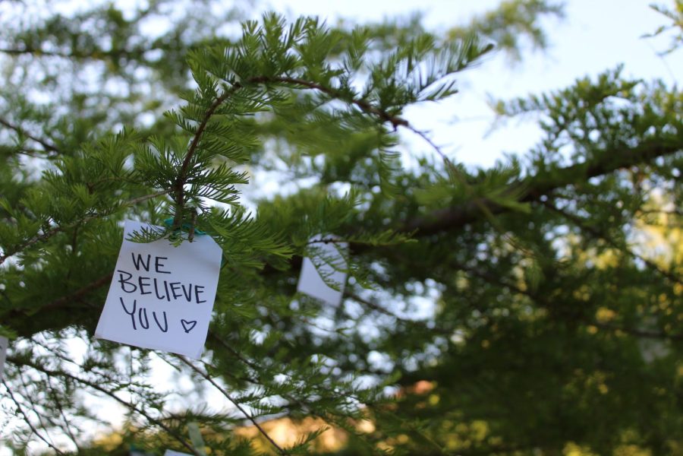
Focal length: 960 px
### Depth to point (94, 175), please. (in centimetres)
76.7 centimetres

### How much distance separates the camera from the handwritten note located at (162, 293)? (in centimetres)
81.1 centimetres

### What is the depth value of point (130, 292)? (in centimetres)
80.1 centimetres

